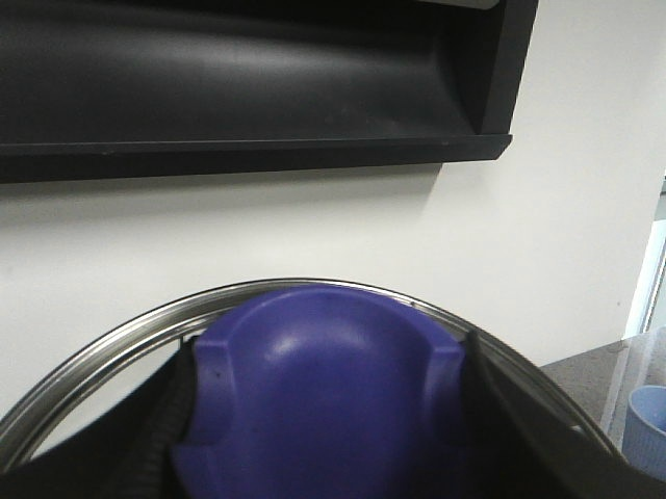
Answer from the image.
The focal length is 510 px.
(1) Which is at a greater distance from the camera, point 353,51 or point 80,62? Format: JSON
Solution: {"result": "point 353,51"}
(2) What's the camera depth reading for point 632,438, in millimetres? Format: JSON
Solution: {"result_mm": 475}
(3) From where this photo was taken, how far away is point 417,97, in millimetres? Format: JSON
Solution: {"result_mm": 428}
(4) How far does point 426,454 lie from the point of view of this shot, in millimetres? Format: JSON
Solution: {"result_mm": 104}
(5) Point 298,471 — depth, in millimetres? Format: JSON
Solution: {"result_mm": 96}
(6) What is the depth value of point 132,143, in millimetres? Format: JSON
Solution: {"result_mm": 300}
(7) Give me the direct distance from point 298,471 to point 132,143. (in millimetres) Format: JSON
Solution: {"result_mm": 250}
